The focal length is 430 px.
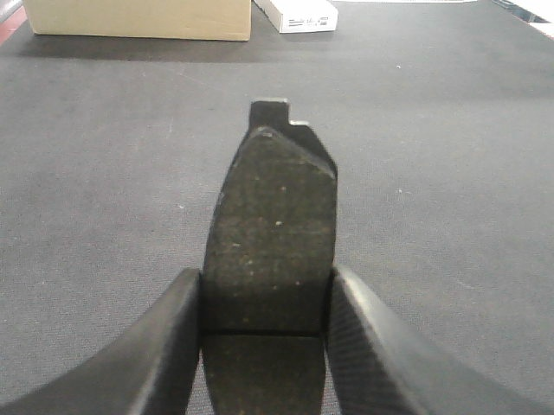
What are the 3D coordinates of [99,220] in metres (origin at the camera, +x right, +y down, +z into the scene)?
(-0.182, 0.034, 0.471)

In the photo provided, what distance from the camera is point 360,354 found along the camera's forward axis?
0.09m

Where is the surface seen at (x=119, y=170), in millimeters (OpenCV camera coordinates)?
(-186, -23, 541)

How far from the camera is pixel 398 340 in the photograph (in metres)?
0.08

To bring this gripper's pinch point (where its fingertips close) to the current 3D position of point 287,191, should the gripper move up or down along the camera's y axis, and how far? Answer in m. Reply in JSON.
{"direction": "up", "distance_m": 0.029}

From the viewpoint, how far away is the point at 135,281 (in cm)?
40.9

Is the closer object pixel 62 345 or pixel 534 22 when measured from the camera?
pixel 62 345

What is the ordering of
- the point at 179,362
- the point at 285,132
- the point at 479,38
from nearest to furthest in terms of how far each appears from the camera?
the point at 179,362
the point at 285,132
the point at 479,38

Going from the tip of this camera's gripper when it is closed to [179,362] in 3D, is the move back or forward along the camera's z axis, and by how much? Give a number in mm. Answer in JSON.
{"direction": "back", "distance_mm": 32}

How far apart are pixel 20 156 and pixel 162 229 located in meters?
0.24

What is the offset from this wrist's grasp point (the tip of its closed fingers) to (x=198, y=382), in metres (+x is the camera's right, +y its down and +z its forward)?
(-0.053, 0.122, 0.217)

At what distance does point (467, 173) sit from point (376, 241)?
202mm

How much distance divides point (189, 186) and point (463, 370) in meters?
0.47

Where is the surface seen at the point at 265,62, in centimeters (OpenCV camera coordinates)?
(-0.2, -24.8, 83.8)

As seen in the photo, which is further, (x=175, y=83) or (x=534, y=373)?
(x=175, y=83)

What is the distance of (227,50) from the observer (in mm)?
878

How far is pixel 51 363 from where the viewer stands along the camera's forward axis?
13.48 inches

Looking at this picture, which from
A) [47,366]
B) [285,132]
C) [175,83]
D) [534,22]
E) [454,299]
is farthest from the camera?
[534,22]

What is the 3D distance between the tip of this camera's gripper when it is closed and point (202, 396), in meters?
0.25

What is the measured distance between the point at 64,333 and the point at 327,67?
663mm

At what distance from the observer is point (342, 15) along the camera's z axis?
1.10 meters

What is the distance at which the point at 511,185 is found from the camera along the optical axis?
1.832 feet

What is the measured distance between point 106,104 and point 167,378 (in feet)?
2.19

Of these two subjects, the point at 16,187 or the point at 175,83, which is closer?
the point at 16,187

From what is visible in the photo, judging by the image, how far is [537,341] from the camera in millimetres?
379

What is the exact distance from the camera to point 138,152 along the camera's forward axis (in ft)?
1.89

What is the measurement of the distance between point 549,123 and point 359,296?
0.75 meters
